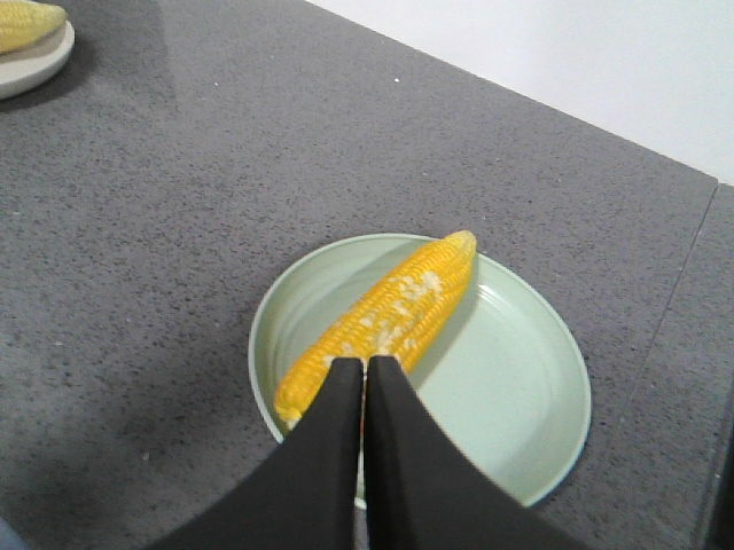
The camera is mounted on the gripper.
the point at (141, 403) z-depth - 0.311 metres.
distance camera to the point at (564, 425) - 0.319 metres.
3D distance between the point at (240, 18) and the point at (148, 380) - 0.496 metres.
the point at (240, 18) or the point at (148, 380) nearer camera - The point at (148, 380).
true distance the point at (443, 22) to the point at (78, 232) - 0.462 metres.
